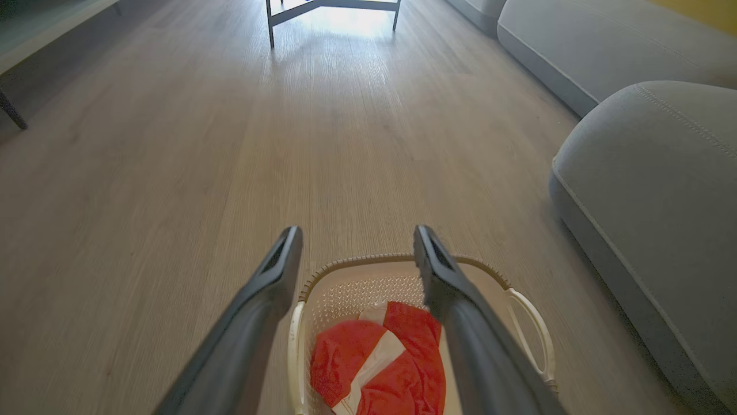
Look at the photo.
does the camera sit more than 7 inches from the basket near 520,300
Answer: yes
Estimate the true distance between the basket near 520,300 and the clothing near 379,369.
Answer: 8.6 inches
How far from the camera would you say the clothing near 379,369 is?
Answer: 15.7 inches
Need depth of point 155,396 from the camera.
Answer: 15.3 inches
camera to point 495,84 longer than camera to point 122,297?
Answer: yes
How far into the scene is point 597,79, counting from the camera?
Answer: 36.2 inches
